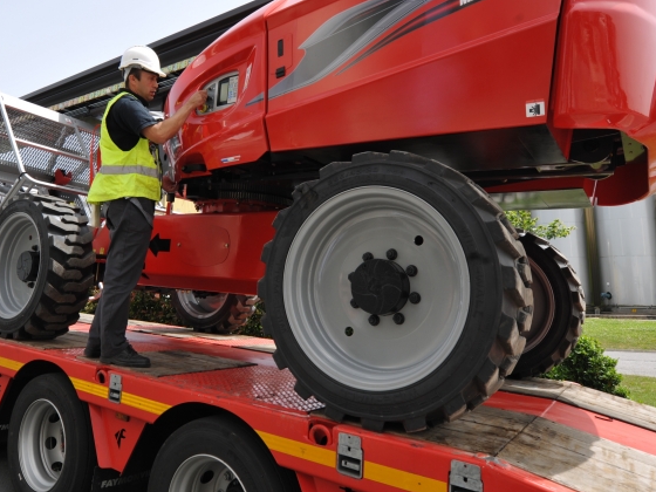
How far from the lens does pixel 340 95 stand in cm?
299

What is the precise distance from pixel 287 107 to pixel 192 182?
1.35 meters

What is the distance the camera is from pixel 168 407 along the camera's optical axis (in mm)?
3083

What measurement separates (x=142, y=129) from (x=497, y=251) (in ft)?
7.27

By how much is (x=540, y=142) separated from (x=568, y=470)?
1394 millimetres

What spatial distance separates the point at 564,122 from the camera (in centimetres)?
248

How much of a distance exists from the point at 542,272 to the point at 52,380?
3.31 m

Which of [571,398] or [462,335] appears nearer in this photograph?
[462,335]

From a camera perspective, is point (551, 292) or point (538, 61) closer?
point (538, 61)

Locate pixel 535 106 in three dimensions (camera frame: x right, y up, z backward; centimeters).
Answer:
(80, 55, -253)

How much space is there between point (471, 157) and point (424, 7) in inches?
33.6

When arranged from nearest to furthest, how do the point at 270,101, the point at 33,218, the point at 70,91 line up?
the point at 270,101 < the point at 33,218 < the point at 70,91

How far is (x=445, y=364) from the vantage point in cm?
239

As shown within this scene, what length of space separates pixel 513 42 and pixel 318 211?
1042 mm

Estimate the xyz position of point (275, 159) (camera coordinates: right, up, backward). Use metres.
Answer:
(-0.31, 0.50, -3.57)

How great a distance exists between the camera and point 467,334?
234cm

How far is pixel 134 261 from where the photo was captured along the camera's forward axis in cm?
373

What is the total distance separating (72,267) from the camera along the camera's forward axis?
415cm

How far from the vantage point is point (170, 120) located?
3.51 metres

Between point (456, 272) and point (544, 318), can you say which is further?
point (544, 318)

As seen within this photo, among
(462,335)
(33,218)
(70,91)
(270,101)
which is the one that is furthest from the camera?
(70,91)

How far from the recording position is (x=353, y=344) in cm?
276

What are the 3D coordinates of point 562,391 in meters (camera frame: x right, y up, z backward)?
(1.37, -0.86, -3.97)
